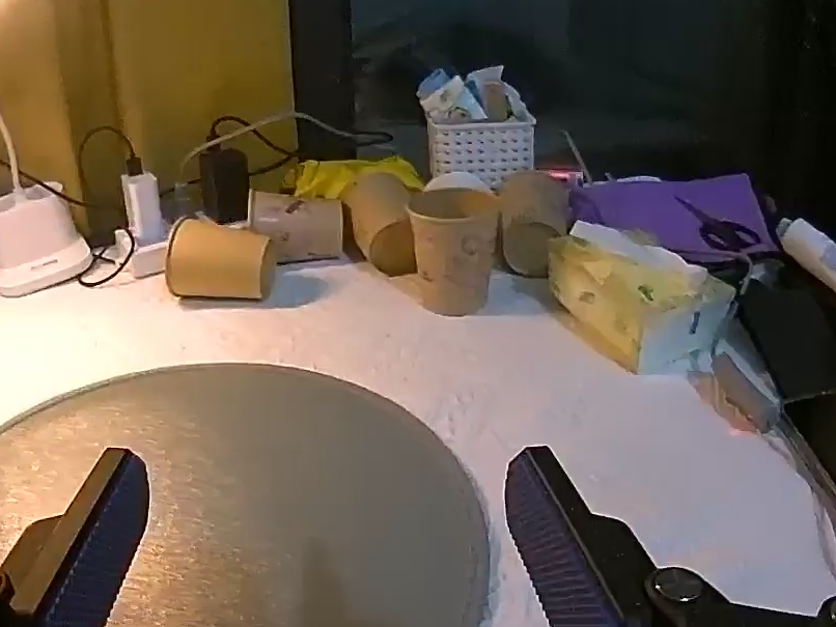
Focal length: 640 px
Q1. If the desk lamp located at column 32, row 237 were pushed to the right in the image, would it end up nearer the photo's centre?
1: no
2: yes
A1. 2

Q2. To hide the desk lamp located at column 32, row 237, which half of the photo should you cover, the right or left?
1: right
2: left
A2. 2

